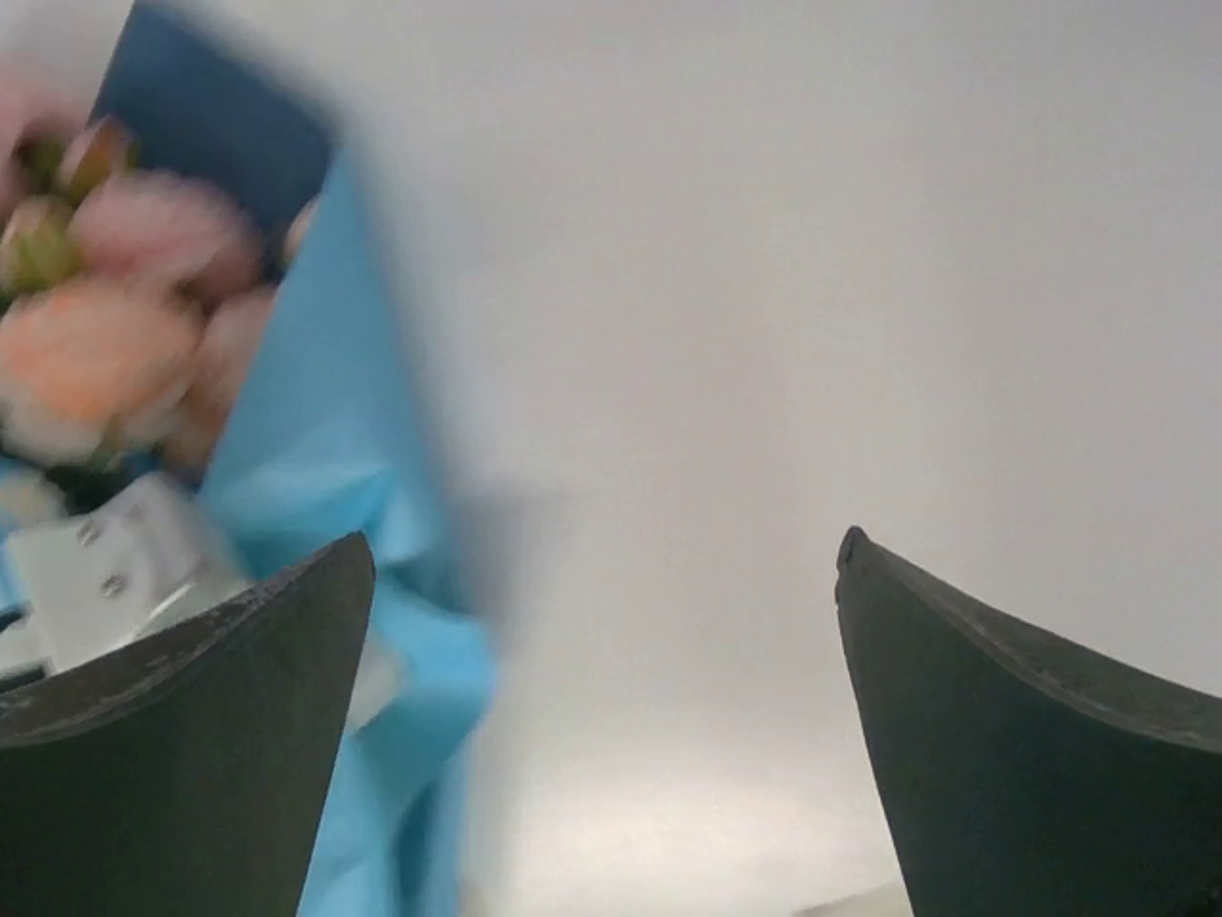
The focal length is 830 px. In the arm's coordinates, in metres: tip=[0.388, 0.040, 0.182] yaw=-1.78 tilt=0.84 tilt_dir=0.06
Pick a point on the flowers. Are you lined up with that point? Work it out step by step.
Flowers: pixel (81, 287)
Spot straight below the gripper: (734, 463)
Gap right in the image ≈ -0.240 m
Gap up in the image ≈ 0.068 m
Image right, in the arm's axes = (cos(yaw), sin(yaw)) = (cos(-1.78), sin(-1.78)) = (-0.208, -0.978)
Image up, in the arm's axes = (-sin(yaw), cos(yaw)) = (0.978, -0.208)
Move = gap right · image right + gap up · image up = -0.240 · (-0.208, -0.978) + 0.068 · (0.978, -0.208) = (0.116, 0.221) m
New position = tip + move = (0.388, 0.040) + (0.116, 0.221) = (0.504, 0.261) m
Length of the move = √(0.116² + 0.221²) = 0.250 m
Lined up (within 0.02 m)? 0.250 ≥ 0.02, so no
